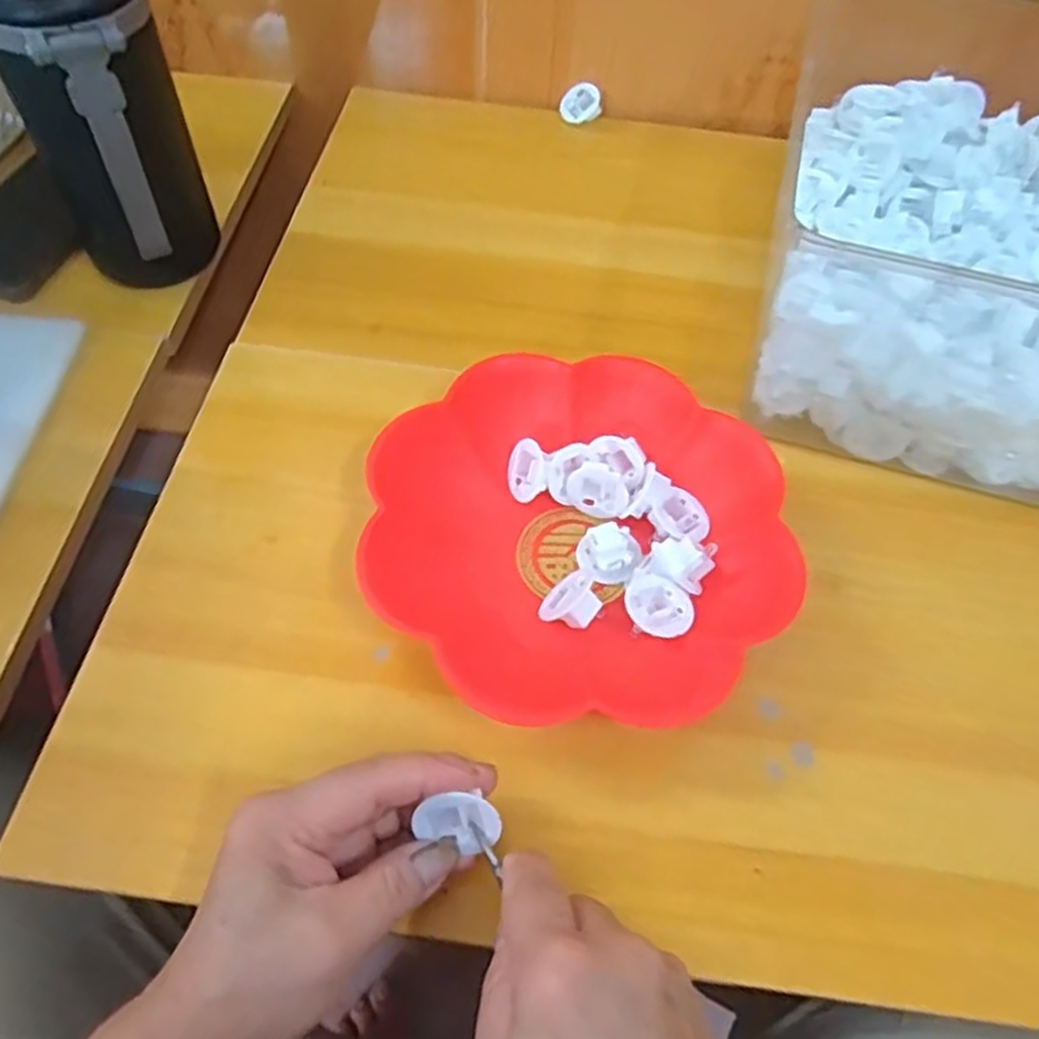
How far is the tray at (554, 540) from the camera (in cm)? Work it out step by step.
Opposite edges: (355, 565), (807, 565)
True span ≈ 22.2 cm
Span in the image = 807 − 355 = 452 px
Focal length ≈ 770 px
Depth = focal length × true span / span in the image = 770 × 22.2 / 452 = 37.8 cm
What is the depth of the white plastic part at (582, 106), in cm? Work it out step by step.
Opposite edges: (580, 81), (580, 125)
True span ≈ 3.5 cm
Span in the image = 125 − 81 = 44 px
Depth = focal length × true span / span in the image = 770 × 3.5 / 44 = 61.2 cm
